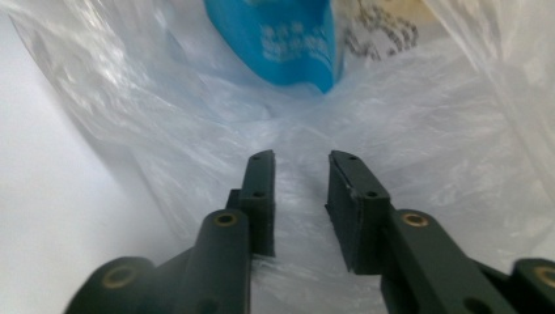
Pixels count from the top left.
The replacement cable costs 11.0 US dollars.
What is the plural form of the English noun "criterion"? Criteria
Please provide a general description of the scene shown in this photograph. A black two-fingered gripper extends from the bottom of the view over a crumpled, translucent plastic bag on a white surface. Near the top, a bright blue item with pale lettering is visible, beside a yellowish area bearing dark markings.
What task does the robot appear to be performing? Apparently reaching toward a plastic bag
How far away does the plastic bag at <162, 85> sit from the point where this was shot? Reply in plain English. The plastic bag at <162, 85> is at a depth of 16.1 cm.
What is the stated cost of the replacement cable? 11.0 US dollars
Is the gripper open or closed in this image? It is open.
